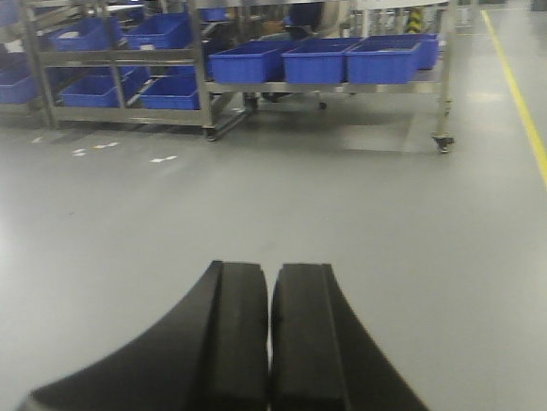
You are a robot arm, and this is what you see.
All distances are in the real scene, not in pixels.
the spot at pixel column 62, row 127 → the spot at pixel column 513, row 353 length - 3.4 m.
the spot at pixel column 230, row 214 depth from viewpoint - 2.2 m.
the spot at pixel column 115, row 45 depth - 3.2 m.
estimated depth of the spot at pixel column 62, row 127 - 3.6 m.
